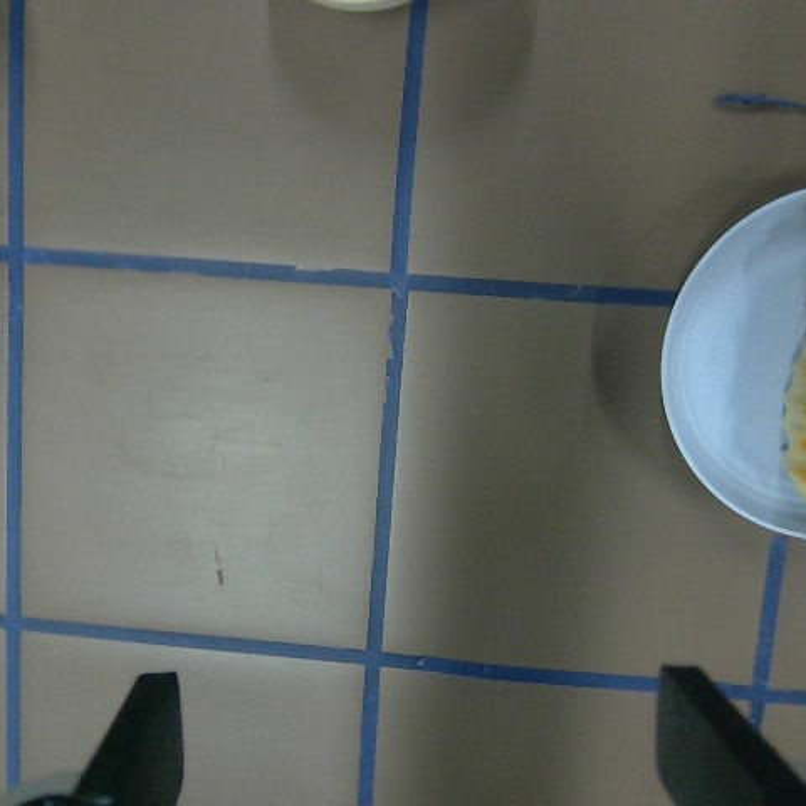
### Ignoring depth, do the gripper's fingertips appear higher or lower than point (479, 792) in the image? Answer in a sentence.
In the image, the gripper's fingertips appear higher than point (479, 792).

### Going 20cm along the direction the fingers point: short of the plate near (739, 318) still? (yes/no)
Yes

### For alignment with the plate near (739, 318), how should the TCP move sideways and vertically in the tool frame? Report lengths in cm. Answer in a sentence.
To face the plate near (739, 318) head-on, the hand should translate 21.5cm right and 7.7cm up.

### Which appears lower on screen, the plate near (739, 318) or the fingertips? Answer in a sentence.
The fingertips are lower in the photo.

